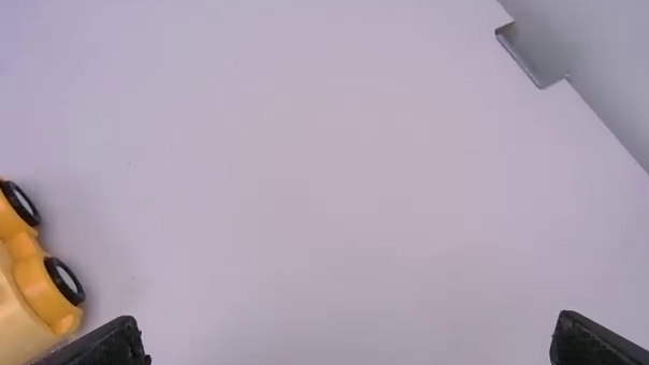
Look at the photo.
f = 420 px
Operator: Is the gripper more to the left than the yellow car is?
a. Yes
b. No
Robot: b
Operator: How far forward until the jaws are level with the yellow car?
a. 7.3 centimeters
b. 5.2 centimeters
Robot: a
